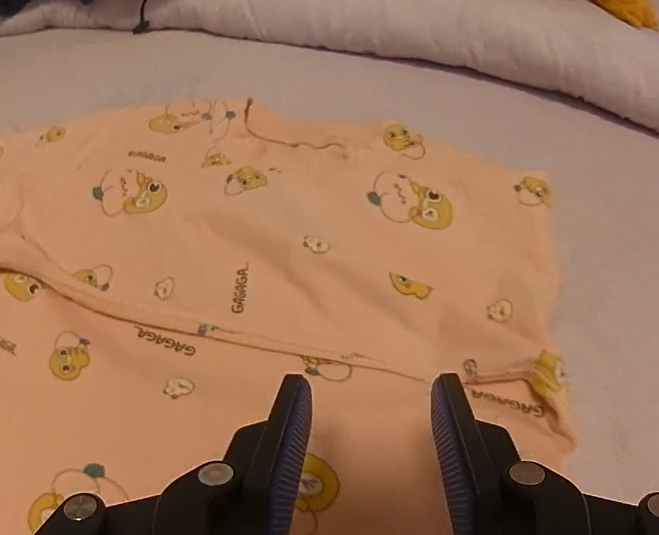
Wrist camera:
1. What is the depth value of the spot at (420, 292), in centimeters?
approximately 20.4 cm
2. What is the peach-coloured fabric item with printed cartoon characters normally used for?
It is normally worn as clothing.
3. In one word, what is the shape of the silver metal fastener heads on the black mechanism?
Round
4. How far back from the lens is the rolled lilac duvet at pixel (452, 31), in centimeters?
approximately 33.2 cm
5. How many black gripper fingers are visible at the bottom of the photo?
There are two black gripper fingers visible.
